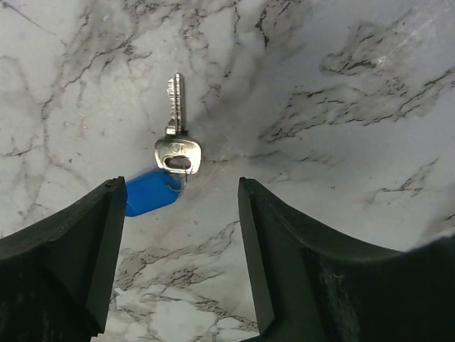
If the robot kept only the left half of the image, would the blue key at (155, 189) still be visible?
yes
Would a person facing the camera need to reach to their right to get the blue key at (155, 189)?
yes
